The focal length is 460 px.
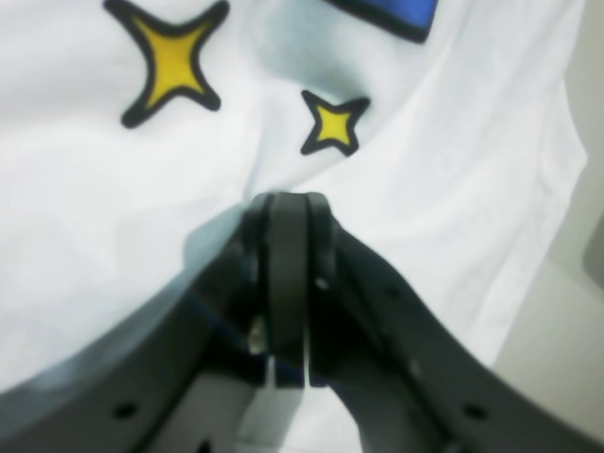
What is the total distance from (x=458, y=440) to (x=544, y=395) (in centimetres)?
24.6

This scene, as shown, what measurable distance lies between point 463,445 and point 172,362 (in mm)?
42

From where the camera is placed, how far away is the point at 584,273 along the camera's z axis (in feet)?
0.901

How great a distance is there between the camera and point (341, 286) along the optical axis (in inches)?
3.48

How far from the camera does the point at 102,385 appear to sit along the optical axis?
64 millimetres

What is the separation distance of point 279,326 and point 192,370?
0.030 m

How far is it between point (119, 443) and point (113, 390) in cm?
1.1

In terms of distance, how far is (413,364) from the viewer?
6.5cm

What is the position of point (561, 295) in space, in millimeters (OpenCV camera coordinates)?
(149, 39, 252)

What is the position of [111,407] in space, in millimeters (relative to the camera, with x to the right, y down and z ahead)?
(-25, 24, 60)

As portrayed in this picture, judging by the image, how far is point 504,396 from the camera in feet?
0.198

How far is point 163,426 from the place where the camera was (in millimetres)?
58

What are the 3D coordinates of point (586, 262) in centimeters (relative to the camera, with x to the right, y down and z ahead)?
(17.9, 2.3, 27.5)

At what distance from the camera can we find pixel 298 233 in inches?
3.83

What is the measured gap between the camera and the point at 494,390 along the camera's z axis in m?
0.061

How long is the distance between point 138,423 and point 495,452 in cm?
4.4

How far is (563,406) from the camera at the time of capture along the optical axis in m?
0.275
